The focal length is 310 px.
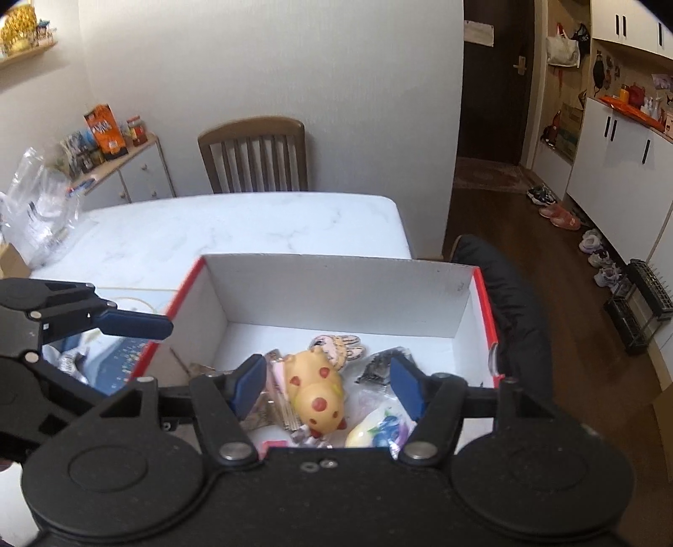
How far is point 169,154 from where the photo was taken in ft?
3.989

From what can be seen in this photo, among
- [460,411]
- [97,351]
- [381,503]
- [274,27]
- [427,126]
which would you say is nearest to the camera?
[381,503]

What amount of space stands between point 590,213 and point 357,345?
2.221 meters

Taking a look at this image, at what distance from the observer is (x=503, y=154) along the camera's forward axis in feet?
8.019

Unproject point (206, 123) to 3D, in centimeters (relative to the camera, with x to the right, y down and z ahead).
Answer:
(-51.6, -68.6, 111.3)

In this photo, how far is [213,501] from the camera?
1.63 inches

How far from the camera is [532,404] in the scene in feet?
0.237

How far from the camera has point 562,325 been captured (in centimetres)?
120.1

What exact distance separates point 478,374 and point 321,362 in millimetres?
133

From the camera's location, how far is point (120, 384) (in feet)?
1.032

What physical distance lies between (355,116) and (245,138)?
44.5 centimetres

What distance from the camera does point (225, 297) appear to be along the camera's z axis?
13.51 inches

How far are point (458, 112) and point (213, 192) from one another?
1072 millimetres

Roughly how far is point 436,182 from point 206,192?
3.397 feet

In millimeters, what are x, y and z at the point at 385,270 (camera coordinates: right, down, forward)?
(51, -16, 287)

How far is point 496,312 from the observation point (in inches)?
12.80

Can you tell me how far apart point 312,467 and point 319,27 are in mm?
1222

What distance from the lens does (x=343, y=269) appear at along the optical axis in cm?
29.4

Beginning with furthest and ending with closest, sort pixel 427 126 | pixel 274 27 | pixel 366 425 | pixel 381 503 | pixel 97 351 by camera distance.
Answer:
pixel 427 126, pixel 274 27, pixel 97 351, pixel 366 425, pixel 381 503

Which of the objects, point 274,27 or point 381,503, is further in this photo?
point 274,27

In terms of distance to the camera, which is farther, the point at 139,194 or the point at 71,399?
the point at 139,194

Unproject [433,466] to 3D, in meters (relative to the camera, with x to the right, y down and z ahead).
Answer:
(0.020, 0.035, 0.051)
